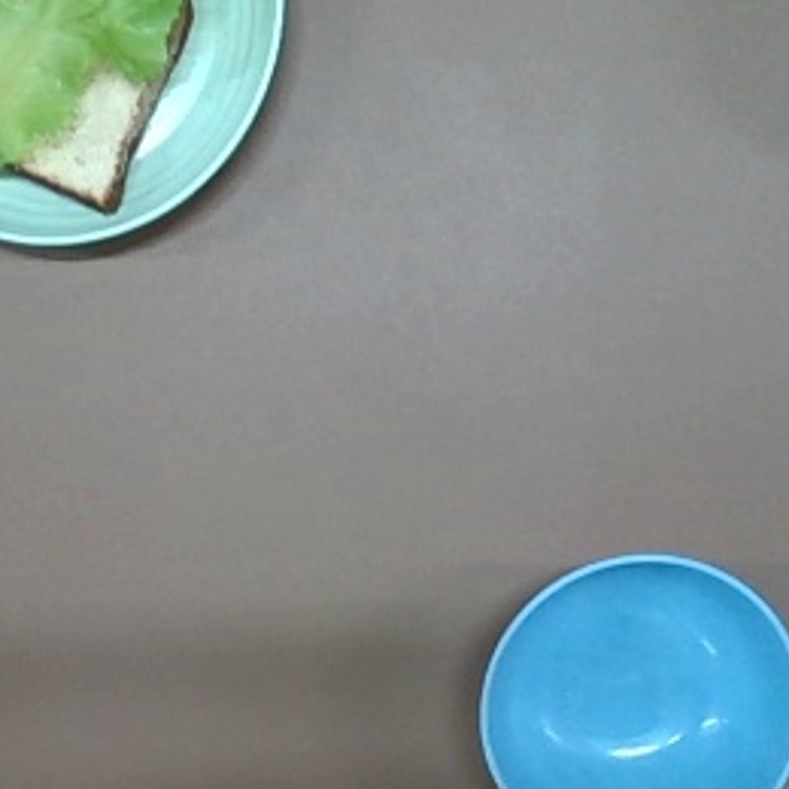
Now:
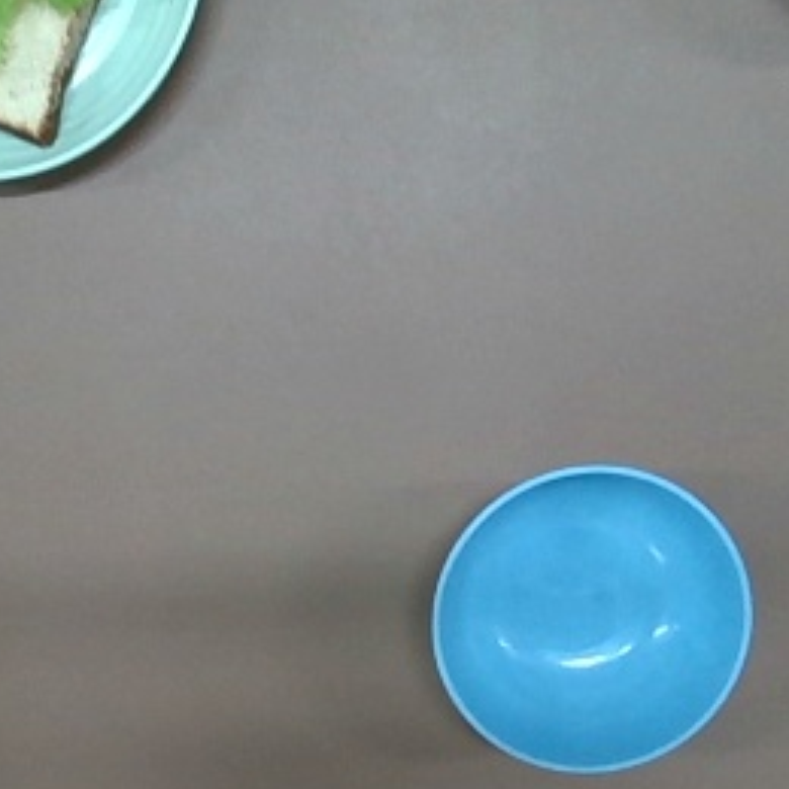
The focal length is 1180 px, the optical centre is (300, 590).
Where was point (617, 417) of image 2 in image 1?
[671, 505]
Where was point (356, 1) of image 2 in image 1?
[425, 85]
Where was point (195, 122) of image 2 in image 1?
[259, 196]
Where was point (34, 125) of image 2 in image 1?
[99, 193]
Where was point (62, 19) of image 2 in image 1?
[133, 90]
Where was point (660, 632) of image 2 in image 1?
[708, 724]
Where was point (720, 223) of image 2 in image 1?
[780, 317]
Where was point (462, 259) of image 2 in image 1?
[521, 342]
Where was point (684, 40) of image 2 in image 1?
[749, 137]
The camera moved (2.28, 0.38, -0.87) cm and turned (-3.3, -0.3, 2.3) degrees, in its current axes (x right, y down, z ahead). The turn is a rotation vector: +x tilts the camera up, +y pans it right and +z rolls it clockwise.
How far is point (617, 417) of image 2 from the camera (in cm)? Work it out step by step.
Match in image 1: (671, 505)
Lens distortion: small
Corrected for the turn = (671, 505) rotated by (3.3, 0.3, -2.3) degrees = (675, 421)
Parallax in x = 675 − 617 = 58 px
Pixels from centre = 675 − 300 = 375 px
Depth = (focal length × move right − pixels from centre × move ahead) ÷ parallax = (1180 × 2.28 − 375 × (-0.87)) ÷ 58 = (2690.4 − (-326.25)) ÷ 58 = 3016.65 ÷ 58 = 52.0 cm
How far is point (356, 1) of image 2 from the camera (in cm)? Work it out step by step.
Match in image 1: (425, 85)
Lens distortion: small
Corrected for the turn = (425, 85) rotated by (3.3, 0.3, -2.3) degrees = (412, -3)
Parallax in x = 412 − 356 = 56 px
Pixels from centre = 412 − 300 = 112 px
Depth = (focal length × move right − pixels from centre × move ahead) ÷ parallax = (1180 × 2.28 − 112 × (-0.87)) ÷ 56 = (2690.4 − (-97.44)) ÷ 56 = 2787.84 ÷ 56 = 49.8 cm
